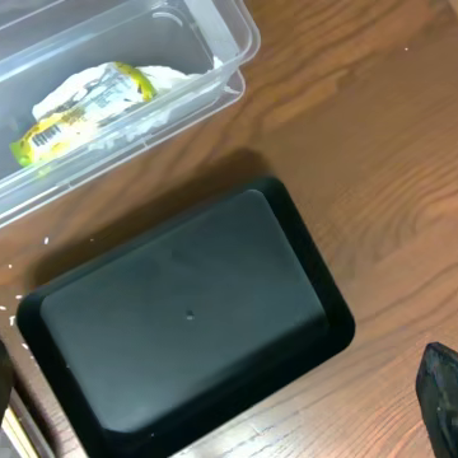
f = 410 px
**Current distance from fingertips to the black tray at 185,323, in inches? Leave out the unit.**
12.5

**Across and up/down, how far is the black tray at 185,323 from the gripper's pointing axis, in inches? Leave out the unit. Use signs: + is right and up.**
-1.0, -7.2

